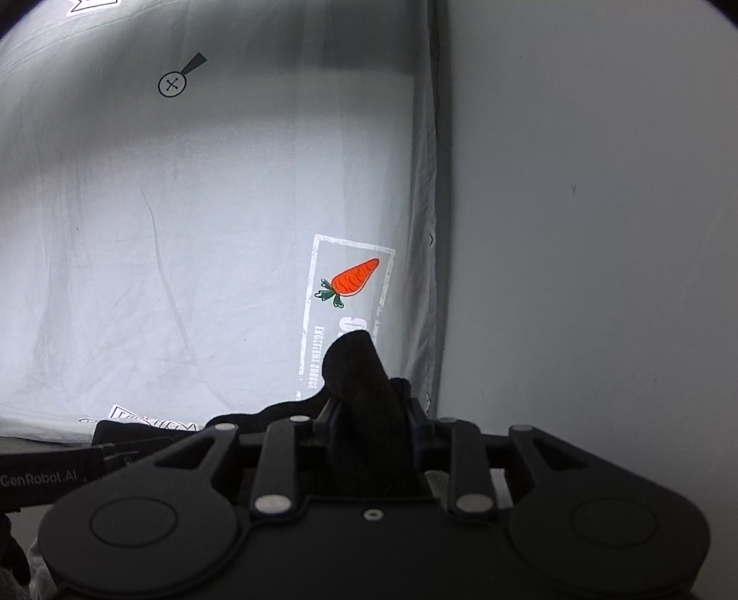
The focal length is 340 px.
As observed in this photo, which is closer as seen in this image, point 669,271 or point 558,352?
point 669,271

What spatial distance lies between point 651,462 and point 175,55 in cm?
38.1

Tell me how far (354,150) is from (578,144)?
0.658 feet

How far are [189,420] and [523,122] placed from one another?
1.332 feet

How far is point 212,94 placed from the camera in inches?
8.32

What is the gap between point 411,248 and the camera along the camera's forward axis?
0.299m

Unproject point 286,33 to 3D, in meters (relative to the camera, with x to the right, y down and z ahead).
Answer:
(-0.074, -0.235, 0.203)

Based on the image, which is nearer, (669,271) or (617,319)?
(669,271)

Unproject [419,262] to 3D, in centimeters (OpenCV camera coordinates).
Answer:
(3.8, -4.9, 30.0)

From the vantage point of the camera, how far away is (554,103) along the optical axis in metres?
0.109

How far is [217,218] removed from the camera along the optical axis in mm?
260

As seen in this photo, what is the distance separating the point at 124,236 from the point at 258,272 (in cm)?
13.1

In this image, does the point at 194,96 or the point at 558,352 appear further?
the point at 194,96

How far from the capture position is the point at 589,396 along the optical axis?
11.4cm

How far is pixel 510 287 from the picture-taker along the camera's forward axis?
0.178 meters

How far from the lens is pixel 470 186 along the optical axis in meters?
0.215

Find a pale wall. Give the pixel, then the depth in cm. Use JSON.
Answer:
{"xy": [600, 231], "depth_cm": 10.1}

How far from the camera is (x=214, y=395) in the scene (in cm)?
32.8
